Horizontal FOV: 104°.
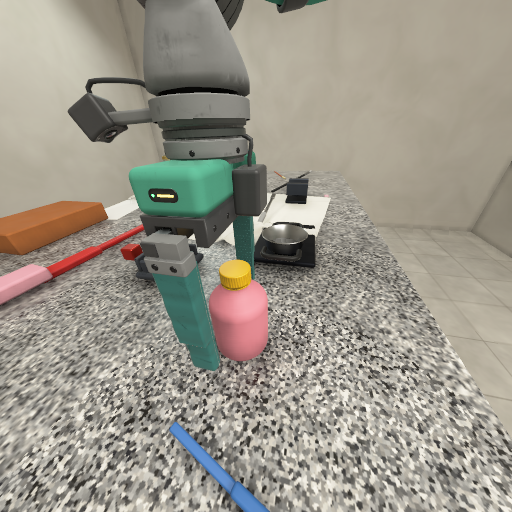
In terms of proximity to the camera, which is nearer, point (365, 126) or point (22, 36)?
point (22, 36)

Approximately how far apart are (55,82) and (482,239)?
12.840 ft

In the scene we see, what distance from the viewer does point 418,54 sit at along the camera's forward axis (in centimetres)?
156.6

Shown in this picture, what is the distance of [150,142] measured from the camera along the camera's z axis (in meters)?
2.36

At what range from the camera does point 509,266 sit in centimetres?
158.4

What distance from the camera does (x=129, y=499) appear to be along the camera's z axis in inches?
6.15

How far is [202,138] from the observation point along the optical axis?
128 millimetres

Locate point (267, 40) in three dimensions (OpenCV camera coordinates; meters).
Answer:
(0.100, -1.879, 1.728)

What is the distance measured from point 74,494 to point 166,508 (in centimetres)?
7.8

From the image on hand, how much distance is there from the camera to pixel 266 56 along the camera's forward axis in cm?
178.3

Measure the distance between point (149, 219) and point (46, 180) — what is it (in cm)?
205.4

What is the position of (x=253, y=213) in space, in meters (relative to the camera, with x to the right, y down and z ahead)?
(-0.002, -0.034, 0.159)

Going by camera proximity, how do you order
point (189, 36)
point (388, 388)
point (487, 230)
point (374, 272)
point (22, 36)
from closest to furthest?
1. point (189, 36)
2. point (388, 388)
3. point (374, 272)
4. point (22, 36)
5. point (487, 230)

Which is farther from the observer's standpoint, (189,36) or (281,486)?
(281,486)

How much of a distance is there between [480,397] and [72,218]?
91.6cm

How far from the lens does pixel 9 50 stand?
122.5 centimetres

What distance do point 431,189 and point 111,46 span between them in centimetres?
334.7

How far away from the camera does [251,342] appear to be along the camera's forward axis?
22.9cm

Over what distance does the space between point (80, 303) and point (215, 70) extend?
0.41 m

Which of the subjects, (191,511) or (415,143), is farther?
(415,143)

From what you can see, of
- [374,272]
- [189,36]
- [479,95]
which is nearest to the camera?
[189,36]

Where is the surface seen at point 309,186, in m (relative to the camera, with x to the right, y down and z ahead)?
(0.272, -0.354, 1.009)

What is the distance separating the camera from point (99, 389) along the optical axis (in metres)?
0.23
